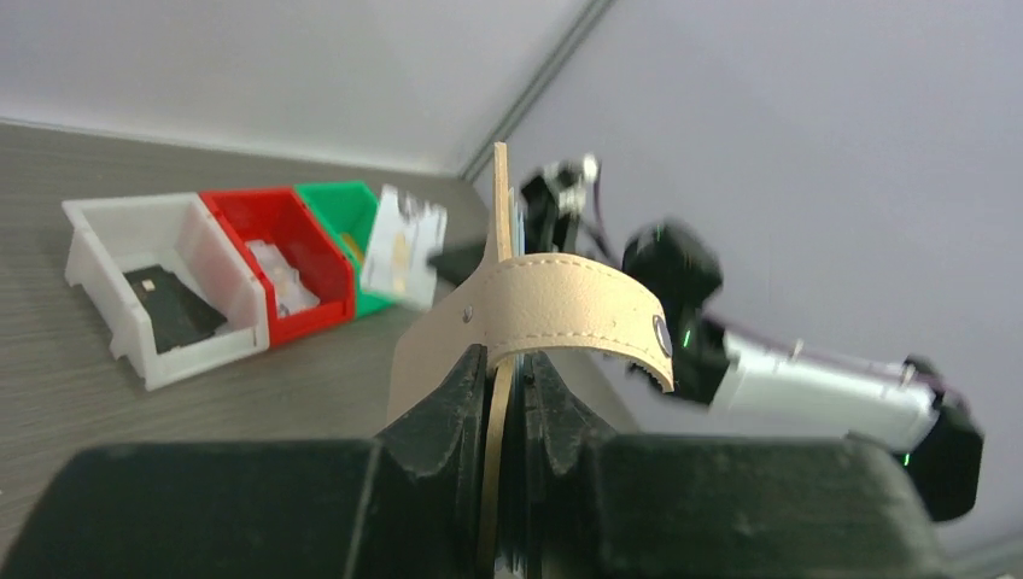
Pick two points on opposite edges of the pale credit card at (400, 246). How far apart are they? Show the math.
Actual size ≈ 4.6 cm
Opposite edges: (369, 238), (431, 254)
Size in the image = √((431 − 369)² + (254 − 238)²) = 64 px
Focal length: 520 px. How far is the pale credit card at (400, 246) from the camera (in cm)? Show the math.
Distance = focal length × actual size ÷ size in the image = 520 × 4.6 ÷ 64 = 37.4 cm
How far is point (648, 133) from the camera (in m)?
0.91
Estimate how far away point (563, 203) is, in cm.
46.0
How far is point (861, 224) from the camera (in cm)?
72.9
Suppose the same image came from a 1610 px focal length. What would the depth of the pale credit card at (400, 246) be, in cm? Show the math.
Distance = focal length × actual size ÷ size in the image = 1610 × 4.6 ÷ 64 = 115.7 cm
